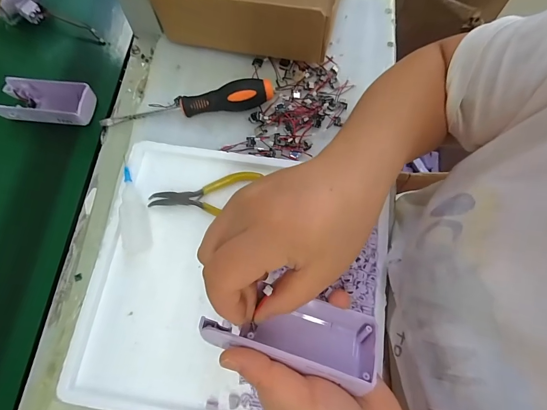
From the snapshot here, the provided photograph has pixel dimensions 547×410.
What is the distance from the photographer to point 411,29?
0.938m

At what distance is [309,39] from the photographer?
1.142 feet

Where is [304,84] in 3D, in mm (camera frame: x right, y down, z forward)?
(37, -145, 383)

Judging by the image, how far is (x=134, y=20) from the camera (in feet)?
1.292

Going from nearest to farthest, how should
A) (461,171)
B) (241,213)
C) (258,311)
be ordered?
(241,213) → (258,311) → (461,171)

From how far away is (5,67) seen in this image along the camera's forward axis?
45.2 centimetres

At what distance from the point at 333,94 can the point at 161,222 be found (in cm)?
24.9

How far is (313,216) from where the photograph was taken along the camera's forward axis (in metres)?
0.156

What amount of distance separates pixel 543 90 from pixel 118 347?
0.374m

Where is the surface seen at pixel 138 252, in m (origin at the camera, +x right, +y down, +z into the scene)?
(-0.133, 0.047, 0.299)

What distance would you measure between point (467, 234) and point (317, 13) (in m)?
0.254

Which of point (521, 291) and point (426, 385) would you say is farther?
point (426, 385)

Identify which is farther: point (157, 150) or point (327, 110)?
point (327, 110)

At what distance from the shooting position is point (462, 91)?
0.253 metres

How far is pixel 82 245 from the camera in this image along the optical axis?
32.1 cm

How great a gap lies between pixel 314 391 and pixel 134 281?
0.200 metres

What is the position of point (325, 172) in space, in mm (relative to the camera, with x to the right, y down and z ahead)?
(30, -19, 184)

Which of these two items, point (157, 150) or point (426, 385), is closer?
point (426, 385)

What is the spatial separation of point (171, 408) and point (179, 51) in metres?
0.400

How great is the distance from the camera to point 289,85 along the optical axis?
1.246 feet

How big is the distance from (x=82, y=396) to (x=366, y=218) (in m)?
0.279

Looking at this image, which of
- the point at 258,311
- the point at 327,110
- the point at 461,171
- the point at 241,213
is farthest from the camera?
the point at 327,110

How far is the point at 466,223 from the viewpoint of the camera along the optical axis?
199 mm
